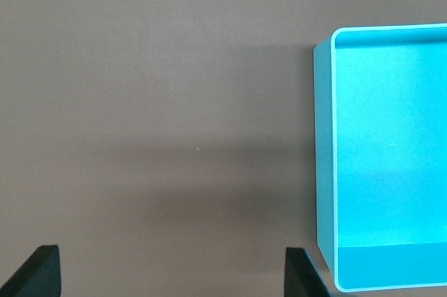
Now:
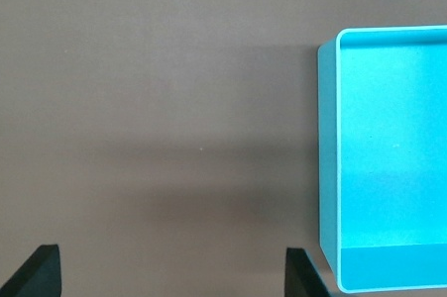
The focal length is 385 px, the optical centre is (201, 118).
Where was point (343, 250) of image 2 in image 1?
[340, 250]
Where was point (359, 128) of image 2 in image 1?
[355, 127]
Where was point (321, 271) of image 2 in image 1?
[320, 271]
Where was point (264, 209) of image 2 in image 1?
[261, 209]
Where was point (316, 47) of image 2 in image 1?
[312, 46]
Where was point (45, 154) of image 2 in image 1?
[41, 156]
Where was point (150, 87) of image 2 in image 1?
[146, 88]
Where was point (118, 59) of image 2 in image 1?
[114, 60]
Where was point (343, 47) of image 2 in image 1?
[338, 46]
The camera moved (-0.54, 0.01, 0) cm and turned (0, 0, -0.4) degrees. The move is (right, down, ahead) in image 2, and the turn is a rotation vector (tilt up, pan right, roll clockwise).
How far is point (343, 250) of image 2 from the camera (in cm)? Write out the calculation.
Same point in image 1: (340, 250)
Lens distortion: small
Without the rotation = (340, 250) rotated by (0, 0, 0.4) degrees = (339, 251)
Parallax in x = 339 - 343 = -4 px, too small to triangulate
Depth by eye ≈ 56.2 cm
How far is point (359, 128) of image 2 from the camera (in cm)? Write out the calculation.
Same point in image 1: (355, 127)
Lens distortion: small
Without the rotation = (355, 127) rotated by (0, 0, 0.4) degrees = (355, 128)
Parallax in x = 355 - 359 = -4 px, too small to triangulate
Depth by eye ≈ 54.8 cm
